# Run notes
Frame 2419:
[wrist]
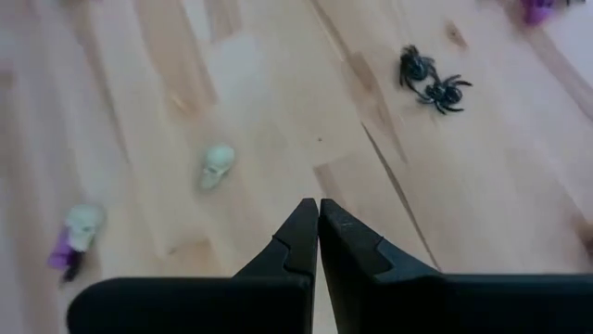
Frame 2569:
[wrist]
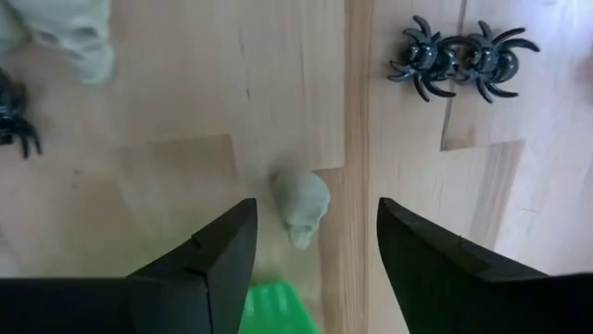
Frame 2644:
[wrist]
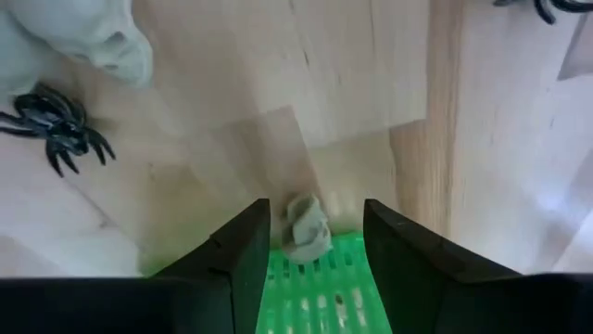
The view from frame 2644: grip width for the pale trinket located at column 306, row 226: 2.0 centimeters
